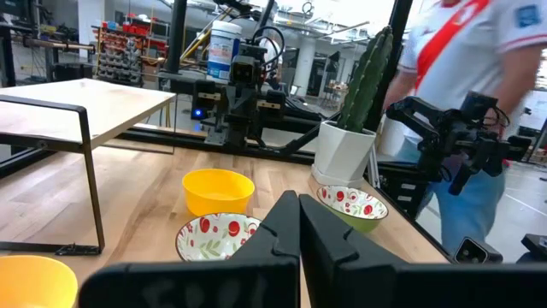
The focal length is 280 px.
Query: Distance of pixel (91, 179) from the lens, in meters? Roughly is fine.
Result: 0.28 meters.
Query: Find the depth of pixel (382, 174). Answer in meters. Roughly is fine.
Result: 1.10 meters.
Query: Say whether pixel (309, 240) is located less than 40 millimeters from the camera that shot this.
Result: No.
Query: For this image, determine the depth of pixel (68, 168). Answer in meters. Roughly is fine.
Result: 0.55 meters.
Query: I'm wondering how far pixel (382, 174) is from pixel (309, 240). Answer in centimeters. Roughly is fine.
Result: 110 centimeters.
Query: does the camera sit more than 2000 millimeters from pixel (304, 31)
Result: Yes.
